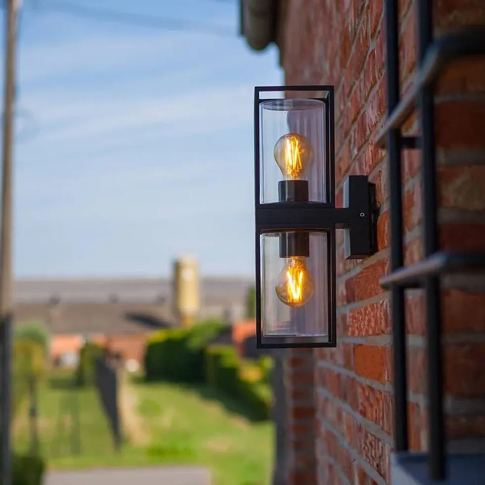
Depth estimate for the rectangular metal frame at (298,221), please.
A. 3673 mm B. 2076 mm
B. 2076 mm
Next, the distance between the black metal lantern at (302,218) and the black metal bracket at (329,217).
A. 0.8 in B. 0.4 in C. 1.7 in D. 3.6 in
C. 1.7 in
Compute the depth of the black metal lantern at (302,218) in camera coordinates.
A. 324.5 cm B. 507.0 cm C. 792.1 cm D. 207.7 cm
D. 207.7 cm
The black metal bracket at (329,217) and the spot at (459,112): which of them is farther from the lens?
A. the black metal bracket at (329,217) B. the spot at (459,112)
A. the black metal bracket at (329,217)
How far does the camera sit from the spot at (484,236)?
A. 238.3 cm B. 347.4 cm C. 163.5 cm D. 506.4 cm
C. 163.5 cm
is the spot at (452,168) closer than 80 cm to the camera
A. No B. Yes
A. No
